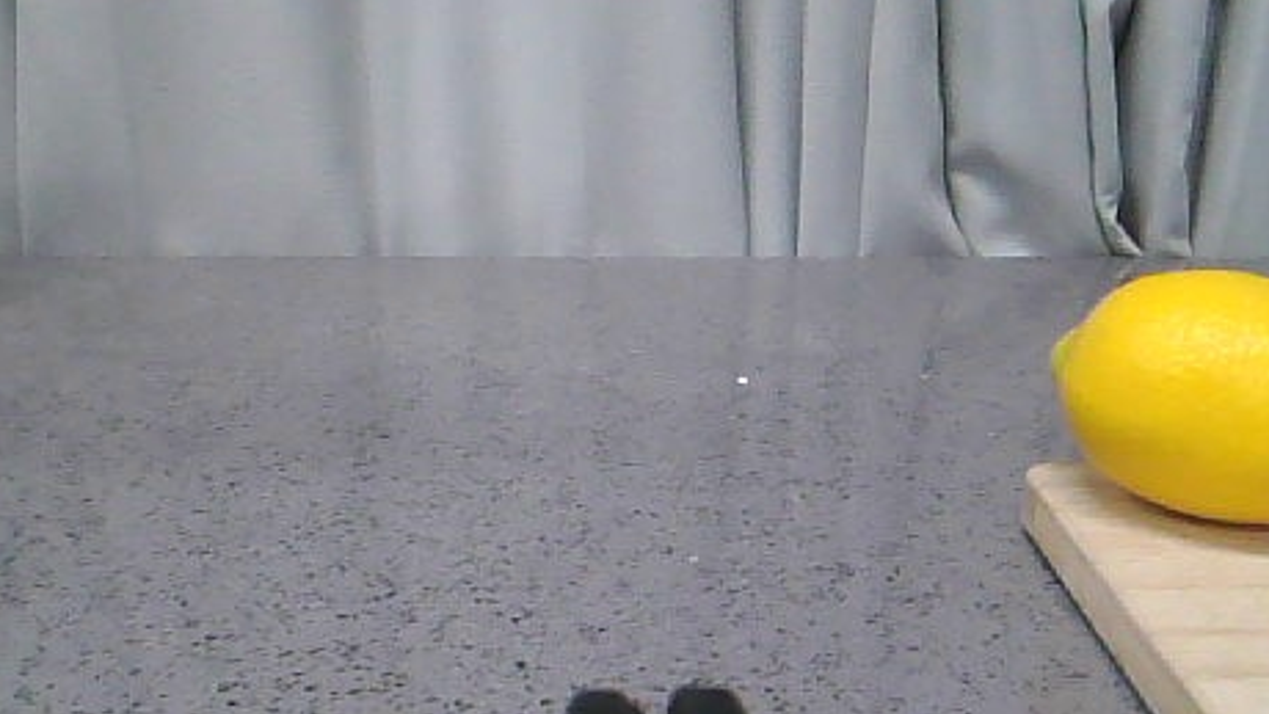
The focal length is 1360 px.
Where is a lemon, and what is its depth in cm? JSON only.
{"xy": [1245, 395], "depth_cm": 32.8}
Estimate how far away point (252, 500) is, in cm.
41.7
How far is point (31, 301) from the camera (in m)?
0.620
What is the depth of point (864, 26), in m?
0.672
